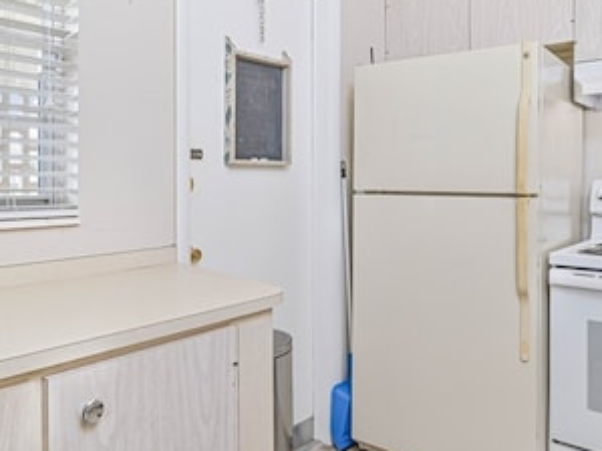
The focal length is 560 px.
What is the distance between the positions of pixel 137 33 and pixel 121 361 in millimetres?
1098

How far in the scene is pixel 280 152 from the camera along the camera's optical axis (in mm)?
2470

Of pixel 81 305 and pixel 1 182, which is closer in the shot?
pixel 81 305

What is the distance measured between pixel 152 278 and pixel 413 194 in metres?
1.16

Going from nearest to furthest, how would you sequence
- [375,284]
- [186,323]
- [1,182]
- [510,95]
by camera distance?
1. [186,323]
2. [1,182]
3. [510,95]
4. [375,284]

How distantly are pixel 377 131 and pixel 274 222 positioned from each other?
597 mm

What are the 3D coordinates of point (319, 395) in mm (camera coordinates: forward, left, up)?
(2634, -91, -779)

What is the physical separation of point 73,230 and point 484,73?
1.54 m

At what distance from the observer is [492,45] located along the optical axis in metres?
2.40

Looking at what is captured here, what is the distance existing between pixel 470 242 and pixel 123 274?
4.15ft

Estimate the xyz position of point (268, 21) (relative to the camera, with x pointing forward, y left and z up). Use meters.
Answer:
(2.38, 0.13, 0.89)

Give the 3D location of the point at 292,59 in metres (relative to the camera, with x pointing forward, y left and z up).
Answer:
(2.50, 0.03, 0.76)

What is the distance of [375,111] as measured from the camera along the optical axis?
2391mm

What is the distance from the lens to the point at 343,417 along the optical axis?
2574mm

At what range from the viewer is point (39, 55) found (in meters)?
1.59

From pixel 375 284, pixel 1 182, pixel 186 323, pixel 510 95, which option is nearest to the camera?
pixel 186 323

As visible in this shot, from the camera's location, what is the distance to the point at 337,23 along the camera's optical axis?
99.8 inches

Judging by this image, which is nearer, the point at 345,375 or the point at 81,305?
the point at 81,305

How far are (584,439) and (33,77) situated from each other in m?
2.15

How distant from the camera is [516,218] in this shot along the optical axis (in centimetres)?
201

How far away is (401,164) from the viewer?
7.63ft

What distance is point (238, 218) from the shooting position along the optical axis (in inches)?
90.8
